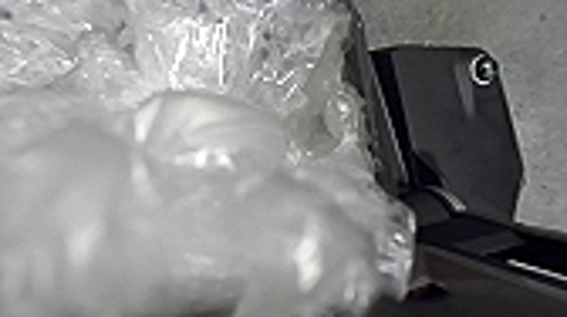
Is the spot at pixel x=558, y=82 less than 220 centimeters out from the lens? yes
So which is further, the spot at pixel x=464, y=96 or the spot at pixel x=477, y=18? the spot at pixel x=477, y=18
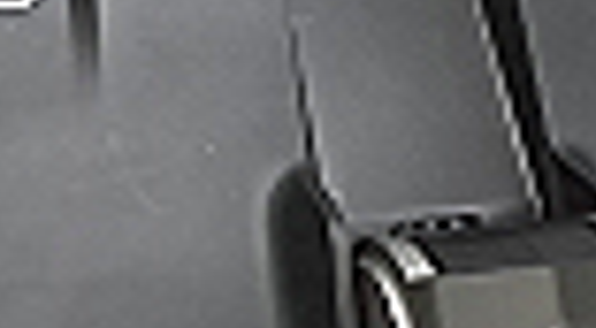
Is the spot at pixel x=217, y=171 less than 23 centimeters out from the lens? no
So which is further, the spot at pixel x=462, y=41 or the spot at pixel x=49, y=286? the spot at pixel x=462, y=41
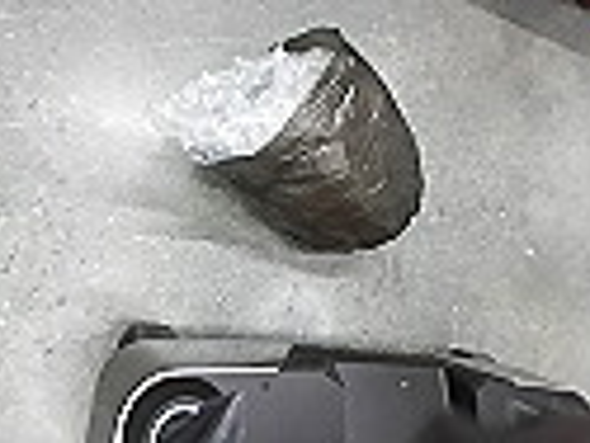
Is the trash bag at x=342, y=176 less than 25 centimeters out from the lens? no
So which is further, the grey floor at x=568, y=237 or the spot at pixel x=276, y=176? the grey floor at x=568, y=237
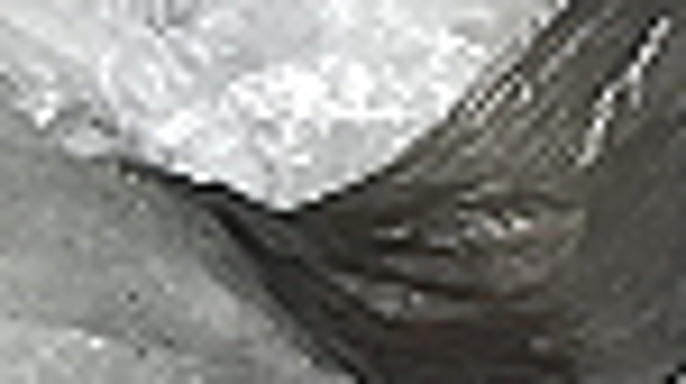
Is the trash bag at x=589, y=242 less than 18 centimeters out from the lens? no
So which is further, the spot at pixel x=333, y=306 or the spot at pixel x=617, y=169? the spot at pixel x=333, y=306
